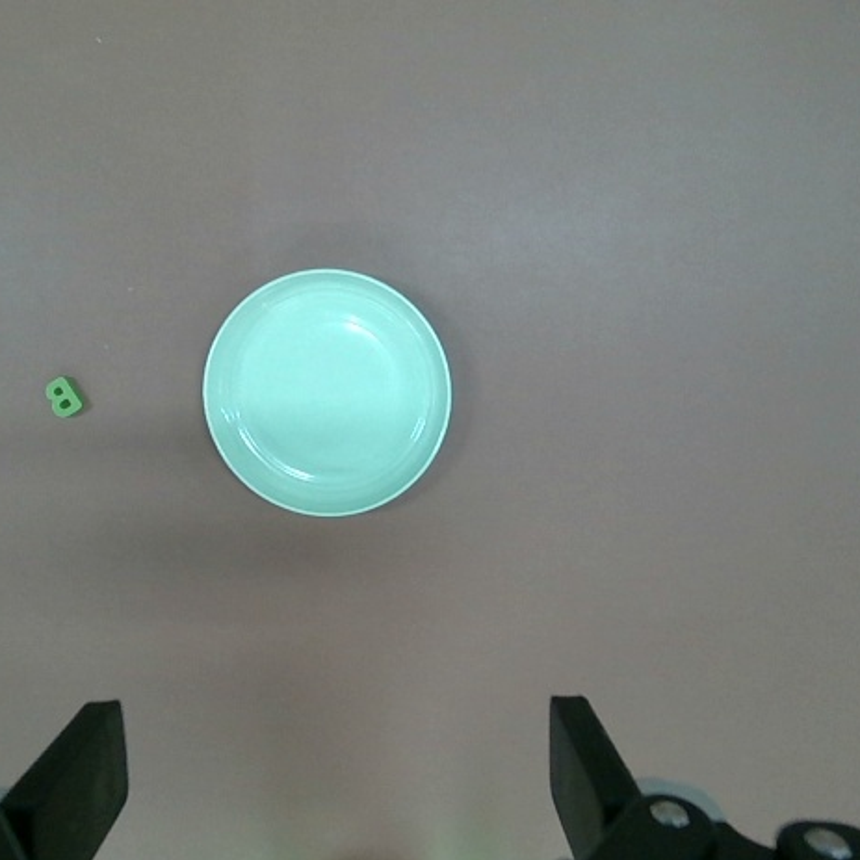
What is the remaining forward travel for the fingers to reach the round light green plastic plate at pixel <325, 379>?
The round light green plastic plate at pixel <325, 379> is 44.0 cm ahead.
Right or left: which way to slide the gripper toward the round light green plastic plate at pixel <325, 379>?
Left for the round light green plastic plate at pixel <325, 379>.
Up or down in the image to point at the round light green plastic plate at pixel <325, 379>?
Should be up.
